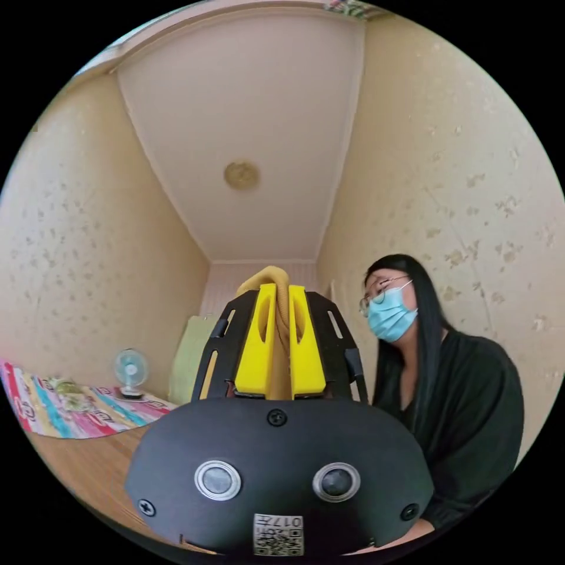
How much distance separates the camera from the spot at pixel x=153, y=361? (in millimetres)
1616 millimetres
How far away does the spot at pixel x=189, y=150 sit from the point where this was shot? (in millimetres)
1269 millimetres
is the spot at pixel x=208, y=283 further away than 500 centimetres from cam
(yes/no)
No
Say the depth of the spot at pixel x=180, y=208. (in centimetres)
200.2 centimetres
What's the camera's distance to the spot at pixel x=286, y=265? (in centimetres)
328.3 centimetres
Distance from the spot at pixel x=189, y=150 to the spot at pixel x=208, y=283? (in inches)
91.8 inches
